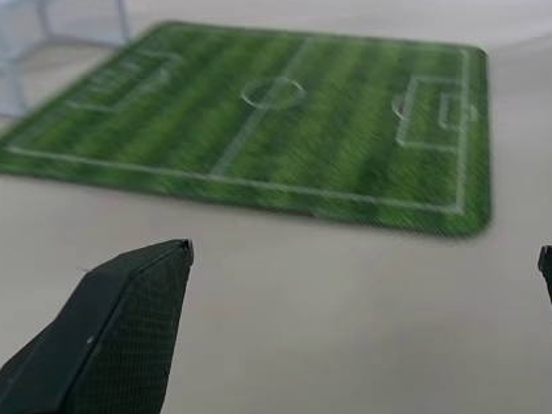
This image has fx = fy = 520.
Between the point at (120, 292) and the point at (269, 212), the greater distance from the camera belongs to the point at (269, 212).
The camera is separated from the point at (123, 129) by 263 millimetres.
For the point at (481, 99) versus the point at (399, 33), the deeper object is the point at (399, 33).
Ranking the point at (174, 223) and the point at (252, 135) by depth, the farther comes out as the point at (252, 135).
